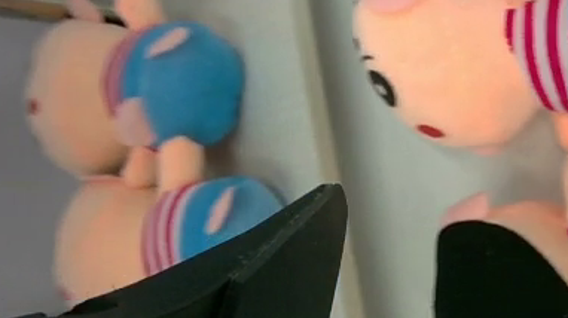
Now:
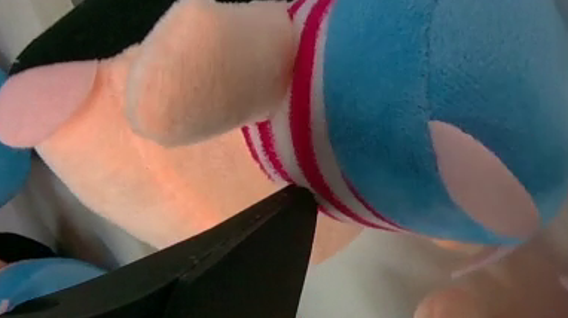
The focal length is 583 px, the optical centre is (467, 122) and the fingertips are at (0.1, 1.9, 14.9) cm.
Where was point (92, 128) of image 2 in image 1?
[426, 10]
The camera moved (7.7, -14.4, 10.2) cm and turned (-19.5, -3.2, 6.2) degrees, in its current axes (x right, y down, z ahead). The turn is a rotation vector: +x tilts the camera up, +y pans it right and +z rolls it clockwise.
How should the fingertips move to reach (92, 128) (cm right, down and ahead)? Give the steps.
Same point in image 1: (426, 10)
Lens distortion: small
Corrected for the turn = (426, 10) rotated by (19.5, 3.2, -6.2) degrees = (430, -214)
Parallax in y = -214 - 128 = -342 px
Pixels from centre = -214 - 122 = -336 px
Depth = (focal length · move down - pixels from centre · move ahead) / parallax = (583 · (-14.4) - (-336) · 10.2) / (-342) = (-8395.2 - (-3427.2)) / (-342) = -4968 / (-342) = 14.5 cm
Right of the camera = (x - centre x) · depth / focal length = (92 - 467) · 14.5 / 583 = -9.3 cm
Down from the camera = (y - centre y) · depth / focal length = (128 - 122) · 14.5 / 583 = 0.1 cm
Offset = (right, down, depth) - fingertips = (-9.3, 0.1, 14.5) - (0.1, 1.9, 14.9) = (-9.4, -1.8, -0.4) cm
Is that point where the fingertips would close? no
